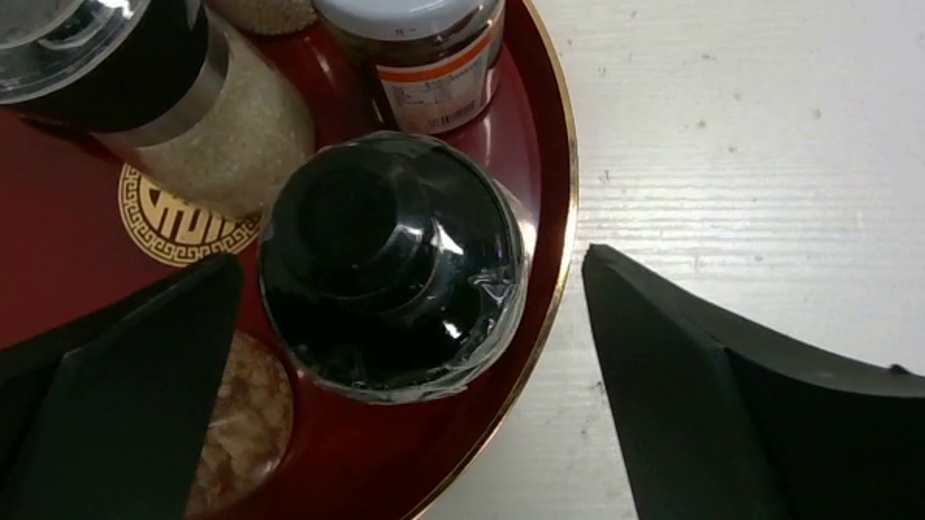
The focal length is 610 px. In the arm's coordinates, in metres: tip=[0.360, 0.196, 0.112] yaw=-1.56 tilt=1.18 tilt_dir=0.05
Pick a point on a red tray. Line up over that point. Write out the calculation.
Red tray: at (50, 232)
Where the gripper would land: (410, 263)
Offset right in the picture ≈ -0.163 m
Offset up in the picture ≈ 0.032 m
Picture right, in the arm's axes = (cos(yaw), sin(yaw)) = (cos(-1.56), sin(-1.56)) = (0.011, -1.000)
Picture up, in the arm's axes = (-sin(yaw), cos(yaw)) = (1.000, 0.011)
Move = offset right · picture right + offset up · picture up = -0.163 · (0.011, -1.000) + 0.032 · (1.000, 0.011) = (0.030, 0.163) m
Target = tip + move = (0.360, 0.196) + (0.030, 0.163) = (0.390, 0.359) m
Length of the move = √(0.030² + 0.163²) = 0.166 m
Lined up already (within 0.02 m)? 0.166 ≥ 0.02, so no
